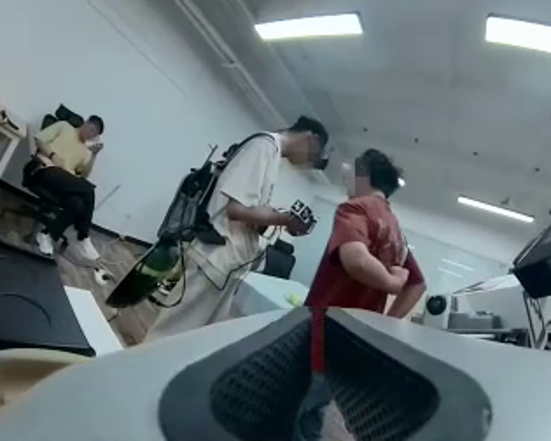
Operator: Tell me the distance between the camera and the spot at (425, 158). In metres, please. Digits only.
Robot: 4.32
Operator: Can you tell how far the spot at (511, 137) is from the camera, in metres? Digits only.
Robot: 2.61
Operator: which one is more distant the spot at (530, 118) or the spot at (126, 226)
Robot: spot at (126, 226)
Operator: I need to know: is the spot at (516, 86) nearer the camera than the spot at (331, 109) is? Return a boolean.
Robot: true
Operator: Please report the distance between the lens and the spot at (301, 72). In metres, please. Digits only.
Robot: 3.89
